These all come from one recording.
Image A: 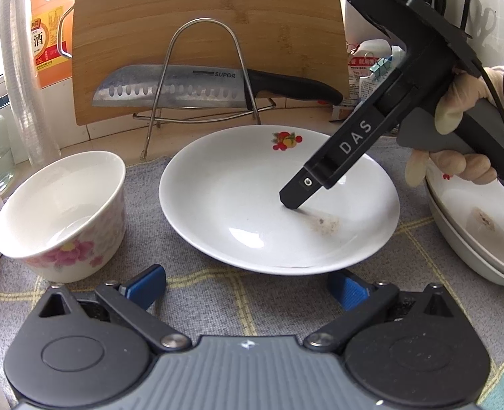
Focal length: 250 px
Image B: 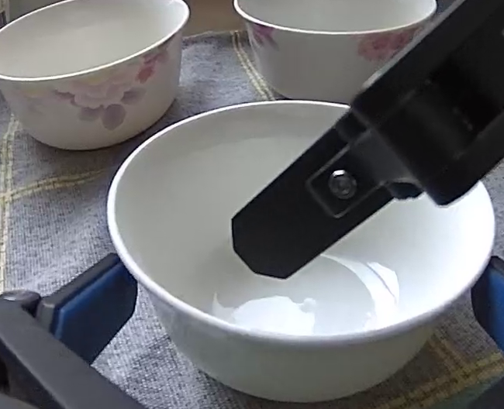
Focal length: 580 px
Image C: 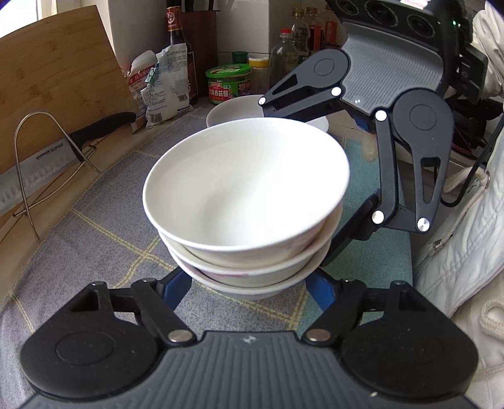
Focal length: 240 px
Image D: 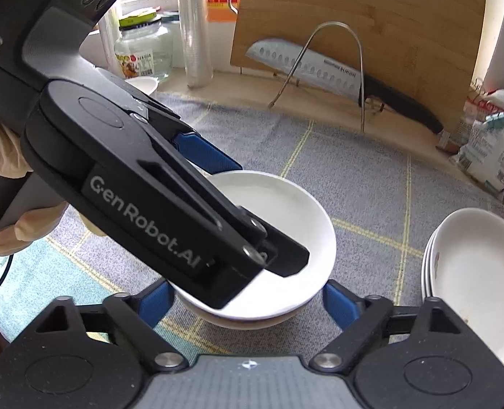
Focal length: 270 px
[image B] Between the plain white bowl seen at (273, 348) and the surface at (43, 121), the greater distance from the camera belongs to the surface at (43, 121).
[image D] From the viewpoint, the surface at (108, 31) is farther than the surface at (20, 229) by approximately 12.4 inches.
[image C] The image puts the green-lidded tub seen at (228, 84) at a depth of 17.1 inches.
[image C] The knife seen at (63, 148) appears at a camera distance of 9.5 inches.
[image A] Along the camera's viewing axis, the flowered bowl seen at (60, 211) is 6.3 inches out.
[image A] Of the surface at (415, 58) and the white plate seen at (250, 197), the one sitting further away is the white plate seen at (250, 197).
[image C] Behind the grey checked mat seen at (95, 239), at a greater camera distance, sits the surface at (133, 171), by 3.4 inches.
